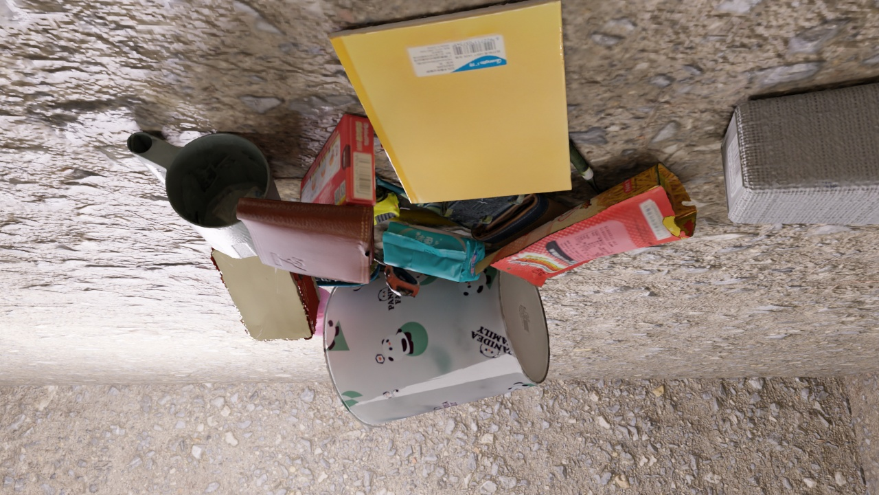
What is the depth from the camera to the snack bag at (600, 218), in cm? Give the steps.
Edge pixels: (478, 270), (671, 172)
Physical size across the view ~ 22.3 cm
Size in pixels = sqrt((671 - 478)**2 + (270 - 172)**2) = 216 px
Focal length ~ 630 px
Distance = focal length * physical size / size in pixels = 630 * 22.3 / 216 = 65.0 cm
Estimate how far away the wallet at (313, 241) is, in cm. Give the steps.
Edge pixels: (236, 215), (374, 224)
Physical size across the view ~ 11.2 cm
Size in pixels = sqrt((374 - 236)**2 + (224 - 215)**2) = 138 px
Distance = focal length * physical size / size in pixels = 630 * 11.2 / 138 = 51.1 cm
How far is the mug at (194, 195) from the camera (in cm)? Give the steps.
Edge pixels: (131, 134), (256, 253)
Physical size across the view ~ 15.4 cm
Size in pixels = sqrt((256 - 131)**2 + (253 - 134)**2) = 173 px
Distance = focal length * physical size / size in pixels = 630 * 15.4 / 173 = 56.1 cm
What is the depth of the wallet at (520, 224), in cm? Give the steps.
Edge pixels: (477, 240), (554, 199)
Physical size across the view ~ 9.5 cm
Size in pixels = sqrt((554 - 477)**2 + (240 - 199)**2) = 87 px
Distance = focal length * physical size / size in pixels = 630 * 9.5 / 87 = 68.8 cm
